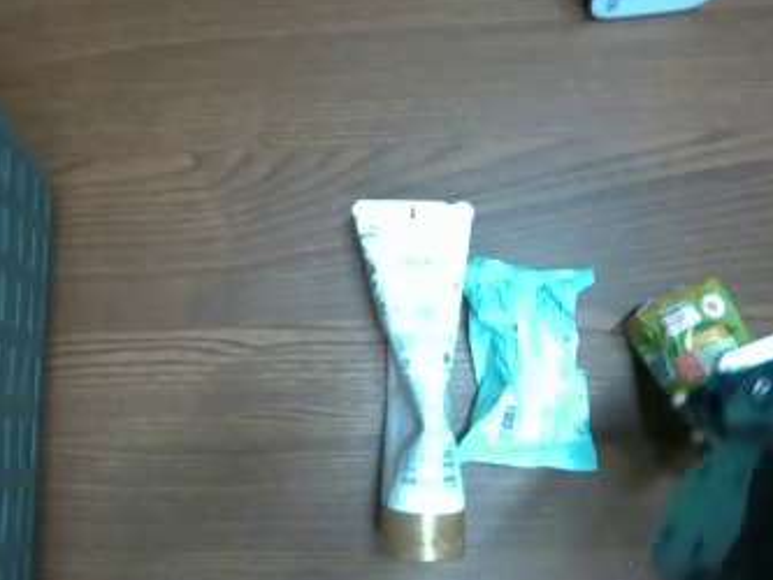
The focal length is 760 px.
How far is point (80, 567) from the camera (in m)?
0.460
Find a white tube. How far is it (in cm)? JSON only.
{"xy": [412, 230], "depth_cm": 47.2}
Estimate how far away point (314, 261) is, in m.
0.504
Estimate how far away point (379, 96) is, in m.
0.534
